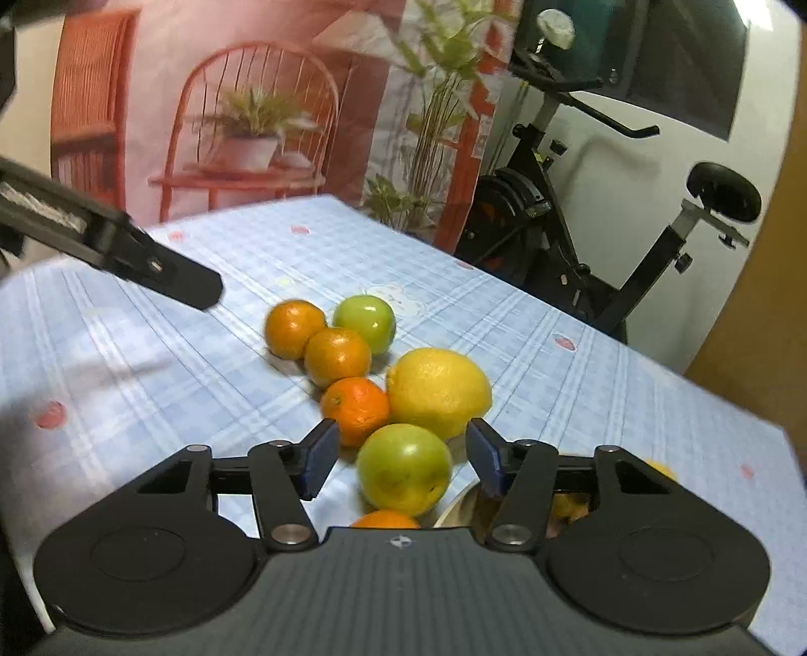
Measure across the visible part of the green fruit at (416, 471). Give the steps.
Physical size ≈ 4.2 cm
Opposite edges: (357, 458), (450, 479)
Apparent size = √((450 - 357)² + (479 - 458)²) = 95 px
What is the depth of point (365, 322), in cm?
24.6
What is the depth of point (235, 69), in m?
0.610
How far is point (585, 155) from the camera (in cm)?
110.5
